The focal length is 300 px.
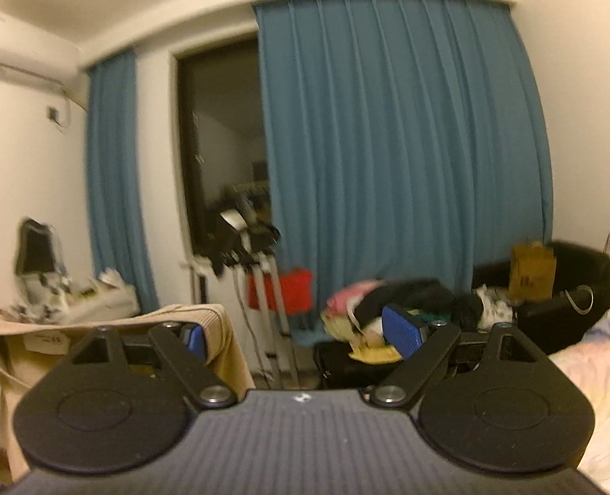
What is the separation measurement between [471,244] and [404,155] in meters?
0.656

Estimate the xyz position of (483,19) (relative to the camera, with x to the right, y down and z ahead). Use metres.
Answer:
(1.240, -1.569, 1.315)

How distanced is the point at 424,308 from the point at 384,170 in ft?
2.569

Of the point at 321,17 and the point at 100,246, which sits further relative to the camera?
the point at 100,246

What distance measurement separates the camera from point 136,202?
5.670 ft

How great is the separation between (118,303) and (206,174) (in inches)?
40.21

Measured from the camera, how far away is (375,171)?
5.145ft

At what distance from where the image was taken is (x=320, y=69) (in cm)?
148.7

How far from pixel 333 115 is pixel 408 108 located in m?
0.445

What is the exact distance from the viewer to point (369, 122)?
1.522m

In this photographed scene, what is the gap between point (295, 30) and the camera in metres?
1.442

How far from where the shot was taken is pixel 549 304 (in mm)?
921

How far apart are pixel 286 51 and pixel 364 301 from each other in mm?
1457

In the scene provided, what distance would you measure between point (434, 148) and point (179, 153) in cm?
161.4

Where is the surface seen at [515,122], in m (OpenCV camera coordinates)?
(1.364, -0.800, 1.448)

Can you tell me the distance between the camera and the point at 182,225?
183.0 cm

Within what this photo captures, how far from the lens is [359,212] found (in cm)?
163.9

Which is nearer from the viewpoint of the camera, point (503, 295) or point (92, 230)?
point (503, 295)

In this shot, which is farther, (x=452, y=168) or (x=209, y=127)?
(x=209, y=127)

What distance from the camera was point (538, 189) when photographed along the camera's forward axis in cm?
151.6

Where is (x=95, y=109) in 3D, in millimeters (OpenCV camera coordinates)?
(-1506, -975, 1572)
